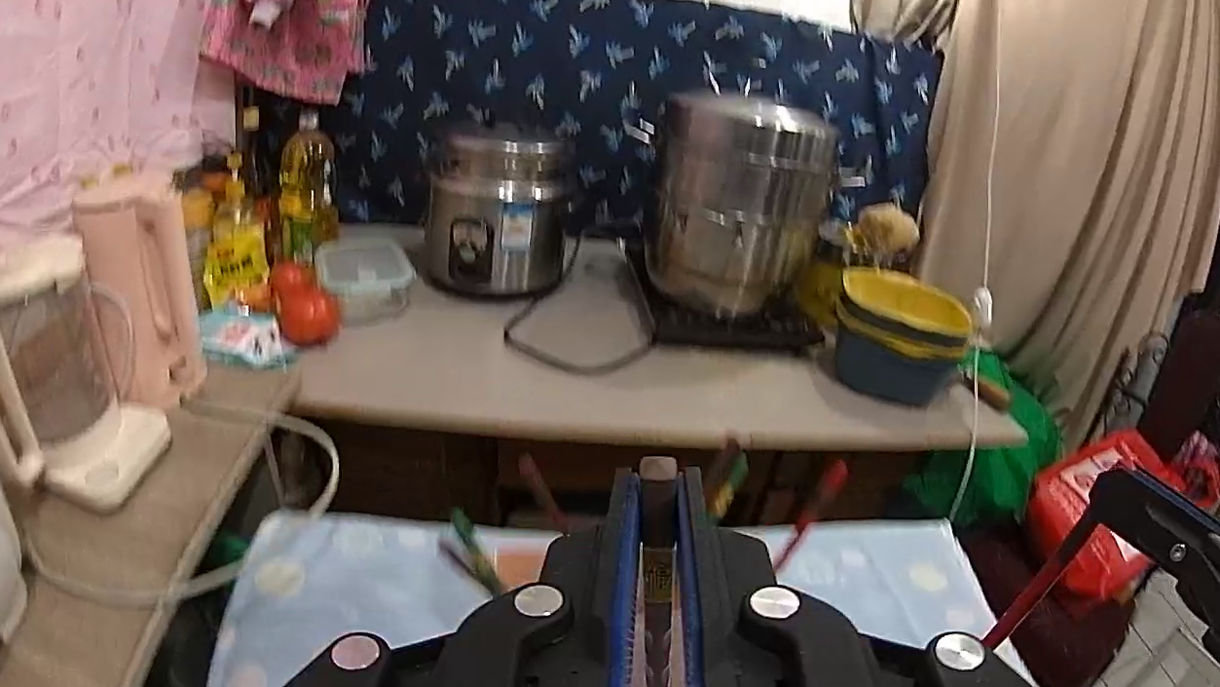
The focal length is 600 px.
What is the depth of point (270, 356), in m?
0.634
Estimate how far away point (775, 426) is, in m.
0.755
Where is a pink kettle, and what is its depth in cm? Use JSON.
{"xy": [141, 282], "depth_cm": 43.5}
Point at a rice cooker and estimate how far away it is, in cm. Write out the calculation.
Pixel: (501, 223)
Opposite edges: (490, 295), (507, 127)
Span in pixels = sqrt((507 - 490)^2 + (295 - 127)^2) = 169 px
True span: about 26.3 cm
Depth = focal length * true span / span in pixels = 600 * 26.3 / 169 = 93.4 cm
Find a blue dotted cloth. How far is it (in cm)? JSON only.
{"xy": [881, 564], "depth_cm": 57.8}
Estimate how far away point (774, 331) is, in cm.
92.0
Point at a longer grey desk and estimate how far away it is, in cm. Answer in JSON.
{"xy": [560, 399], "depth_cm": 73.4}
